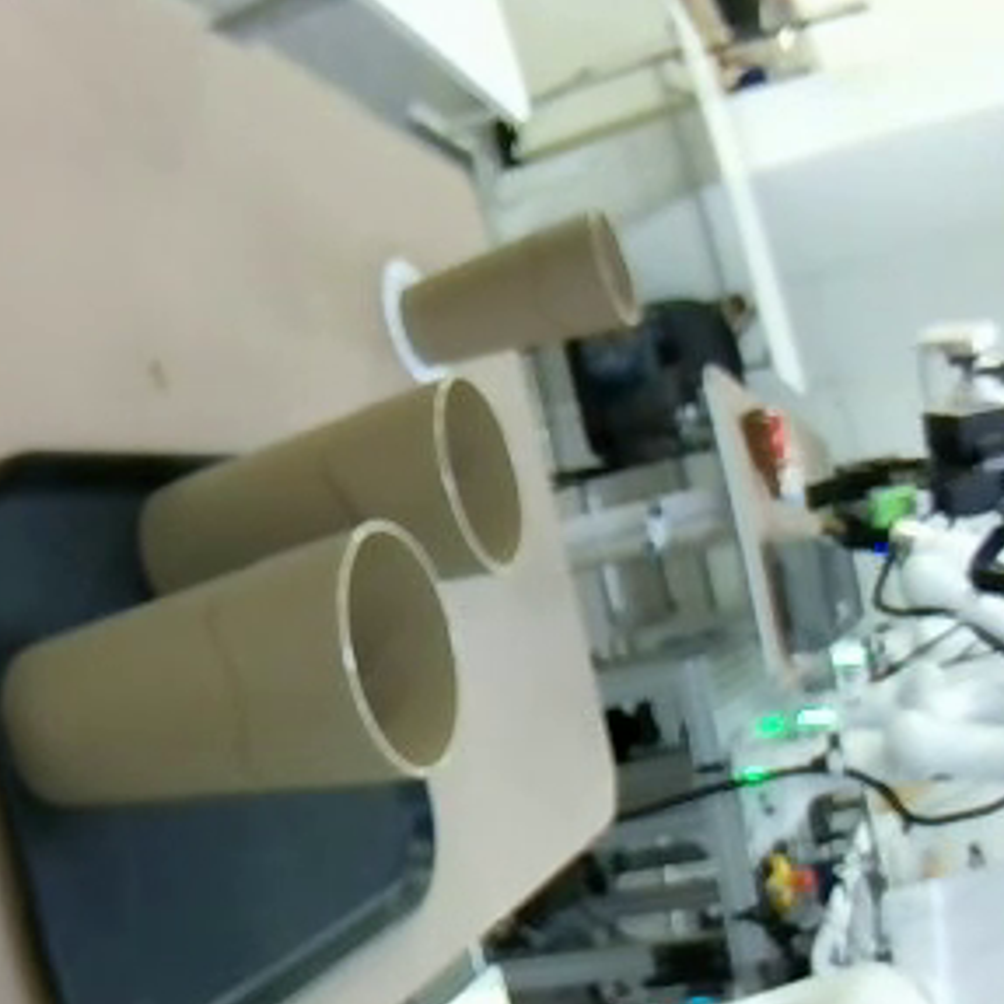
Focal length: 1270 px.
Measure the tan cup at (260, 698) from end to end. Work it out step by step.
Actual size ≈ 16.7 cm
Edge pixels: (29, 784), (449, 628)
Size in pixels = √((449 − 29)² + (784 − 628)²) = 448 px
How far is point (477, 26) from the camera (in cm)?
127.8
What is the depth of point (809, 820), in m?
2.46
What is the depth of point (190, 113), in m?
0.69
